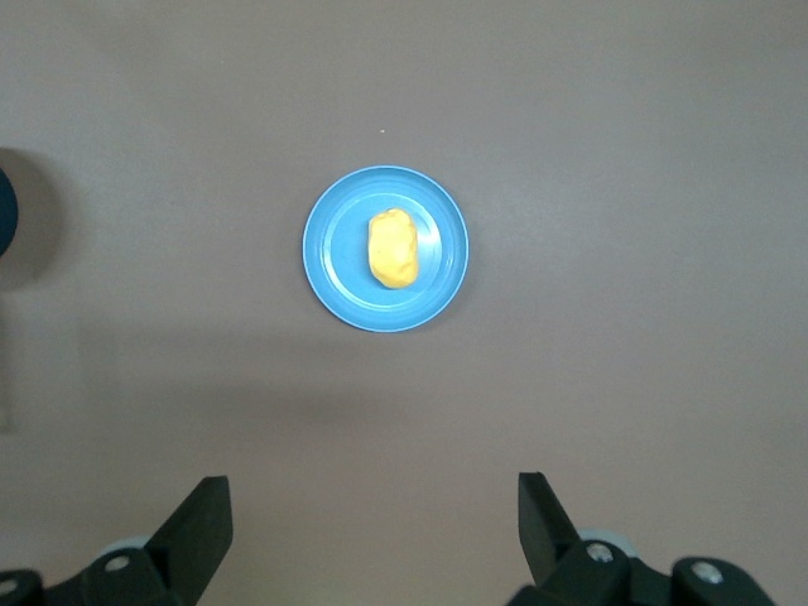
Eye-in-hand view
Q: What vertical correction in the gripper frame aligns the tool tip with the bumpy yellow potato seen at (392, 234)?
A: Up 9 cm
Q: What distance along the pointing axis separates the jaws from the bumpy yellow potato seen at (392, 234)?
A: 40 cm
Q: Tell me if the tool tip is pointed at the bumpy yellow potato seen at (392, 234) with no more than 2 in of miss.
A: Nope
